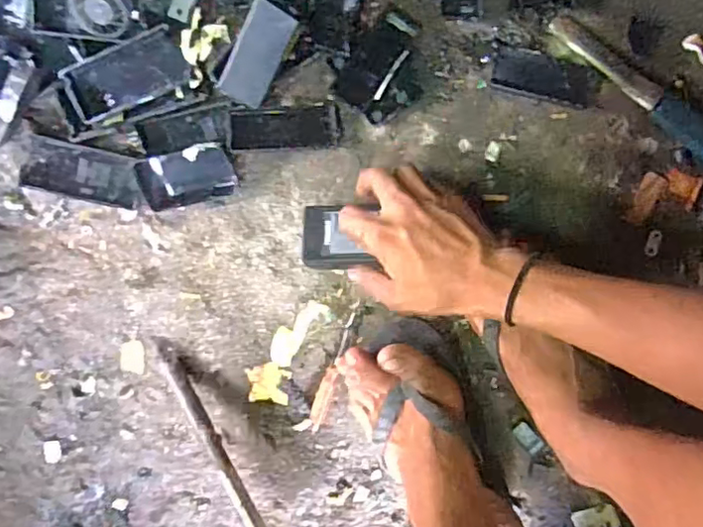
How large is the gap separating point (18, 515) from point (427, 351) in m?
0.423

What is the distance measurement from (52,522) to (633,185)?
62.7cm

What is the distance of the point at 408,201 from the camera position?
1.466 feet

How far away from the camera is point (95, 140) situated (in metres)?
0.565

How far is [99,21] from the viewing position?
52.5cm

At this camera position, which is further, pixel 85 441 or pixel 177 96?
pixel 85 441

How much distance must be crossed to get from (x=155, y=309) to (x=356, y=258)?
0.663 ft

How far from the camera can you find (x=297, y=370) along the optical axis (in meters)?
0.577

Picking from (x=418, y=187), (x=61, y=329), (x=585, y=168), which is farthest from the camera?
(x=61, y=329)

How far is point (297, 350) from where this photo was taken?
0.570m

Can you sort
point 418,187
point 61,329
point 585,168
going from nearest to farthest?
point 418,187 < point 585,168 < point 61,329

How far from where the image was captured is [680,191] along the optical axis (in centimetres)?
50.6

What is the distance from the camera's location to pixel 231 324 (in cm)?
57.6

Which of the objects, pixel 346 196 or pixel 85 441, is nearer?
pixel 346 196

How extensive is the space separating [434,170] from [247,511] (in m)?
0.336

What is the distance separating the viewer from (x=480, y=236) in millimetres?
428

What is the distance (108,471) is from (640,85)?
605 millimetres

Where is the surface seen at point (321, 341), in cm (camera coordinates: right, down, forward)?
(-2.4, 7.0, 56.7)

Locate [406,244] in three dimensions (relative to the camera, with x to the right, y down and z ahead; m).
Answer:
(0.041, -0.014, 0.432)

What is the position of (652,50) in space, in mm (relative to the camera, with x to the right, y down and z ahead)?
(264, -188, 490)

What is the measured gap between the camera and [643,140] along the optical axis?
1.656 ft

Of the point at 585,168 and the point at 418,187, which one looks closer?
the point at 418,187

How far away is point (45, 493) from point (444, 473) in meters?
0.386
